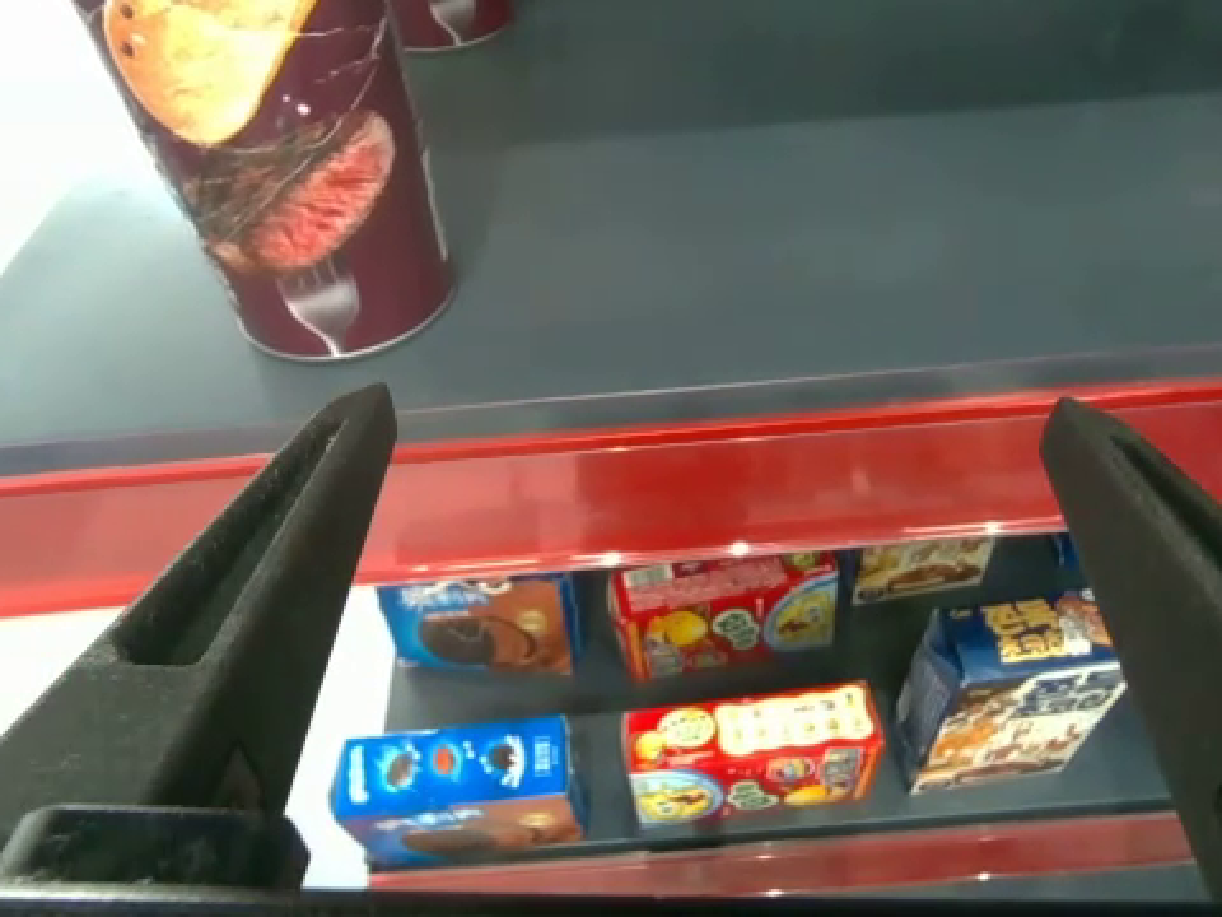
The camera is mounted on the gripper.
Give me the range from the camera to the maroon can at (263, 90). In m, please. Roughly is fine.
approximately 0.18 m
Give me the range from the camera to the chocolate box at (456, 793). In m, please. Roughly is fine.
approximately 0.47 m
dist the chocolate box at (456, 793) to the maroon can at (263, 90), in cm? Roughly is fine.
approximately 39 cm
